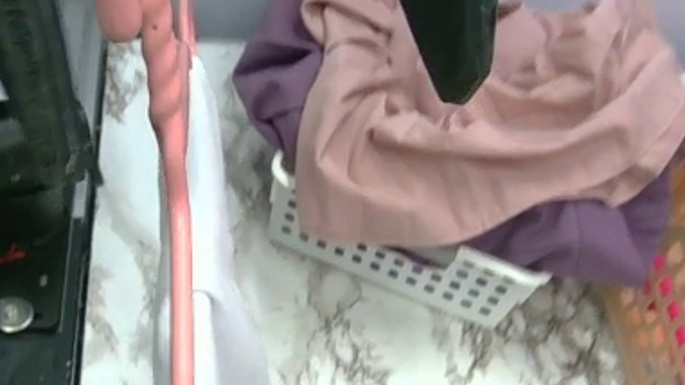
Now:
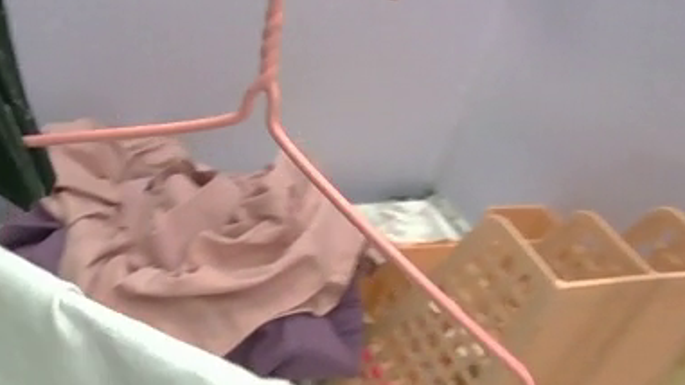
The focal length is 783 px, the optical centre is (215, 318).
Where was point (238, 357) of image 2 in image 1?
[495, 239]
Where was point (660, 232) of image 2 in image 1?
out of view
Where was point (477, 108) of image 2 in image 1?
out of view
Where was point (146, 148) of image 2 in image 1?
out of view
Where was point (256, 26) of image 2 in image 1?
out of view
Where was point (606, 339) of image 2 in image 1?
out of view
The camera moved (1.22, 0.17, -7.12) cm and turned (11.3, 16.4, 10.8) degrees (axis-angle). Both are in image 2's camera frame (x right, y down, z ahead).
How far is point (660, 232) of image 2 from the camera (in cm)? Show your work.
Match in image 1: out of view, so can't triangulate
Estimated depth ≈ 58.8 cm
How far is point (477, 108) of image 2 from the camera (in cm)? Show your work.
Match in image 1: out of view, so can't triangulate
Estimated depth ≈ 100.1 cm
